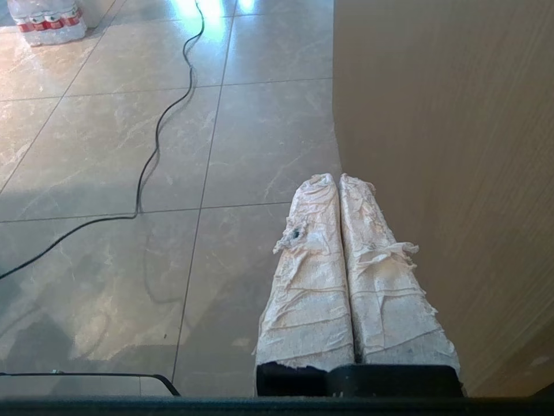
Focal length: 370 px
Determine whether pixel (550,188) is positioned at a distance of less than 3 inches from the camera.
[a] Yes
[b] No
b
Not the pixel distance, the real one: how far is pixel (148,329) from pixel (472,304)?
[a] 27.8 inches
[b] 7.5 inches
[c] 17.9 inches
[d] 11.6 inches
a
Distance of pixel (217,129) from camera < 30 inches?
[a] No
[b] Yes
a
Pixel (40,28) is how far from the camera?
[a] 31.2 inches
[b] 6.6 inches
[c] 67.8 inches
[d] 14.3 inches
c
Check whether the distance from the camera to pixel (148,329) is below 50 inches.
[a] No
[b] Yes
b
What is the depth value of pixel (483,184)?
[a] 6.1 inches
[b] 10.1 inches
b
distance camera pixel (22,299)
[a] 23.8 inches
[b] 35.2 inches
b
